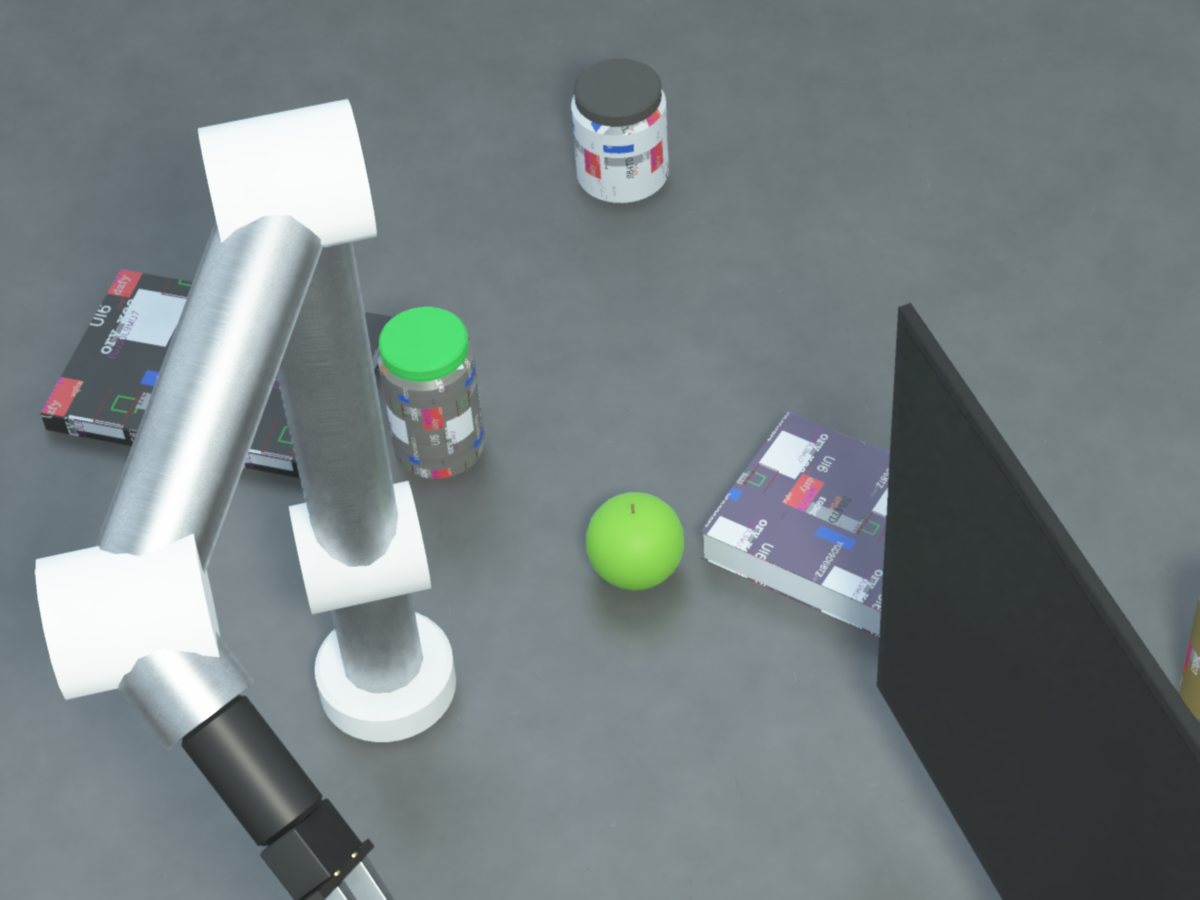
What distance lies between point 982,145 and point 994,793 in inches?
32.34

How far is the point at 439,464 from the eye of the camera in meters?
1.963

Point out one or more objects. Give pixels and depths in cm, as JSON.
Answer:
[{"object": "jar", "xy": [620, 130], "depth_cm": 210.7}]

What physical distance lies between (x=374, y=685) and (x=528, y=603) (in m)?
0.155

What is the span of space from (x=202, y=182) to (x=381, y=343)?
40.1cm

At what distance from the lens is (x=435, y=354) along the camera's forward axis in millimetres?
1893

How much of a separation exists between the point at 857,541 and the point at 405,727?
367 millimetres

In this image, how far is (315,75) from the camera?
230.7 cm

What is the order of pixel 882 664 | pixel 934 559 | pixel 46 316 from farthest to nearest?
pixel 46 316, pixel 882 664, pixel 934 559

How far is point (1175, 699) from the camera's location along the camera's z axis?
4.063ft

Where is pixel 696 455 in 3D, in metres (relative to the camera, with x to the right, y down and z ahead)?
(0.077, 0.004, 1.985)

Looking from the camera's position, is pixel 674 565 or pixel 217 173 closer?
pixel 217 173

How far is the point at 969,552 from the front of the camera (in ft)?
4.728

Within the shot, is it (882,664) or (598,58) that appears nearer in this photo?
(882,664)

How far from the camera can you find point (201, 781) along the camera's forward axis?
1.809m

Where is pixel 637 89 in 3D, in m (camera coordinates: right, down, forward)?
(0.032, -0.306, 2.114)

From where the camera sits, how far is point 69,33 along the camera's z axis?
2.364 meters

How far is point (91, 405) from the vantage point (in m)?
2.026
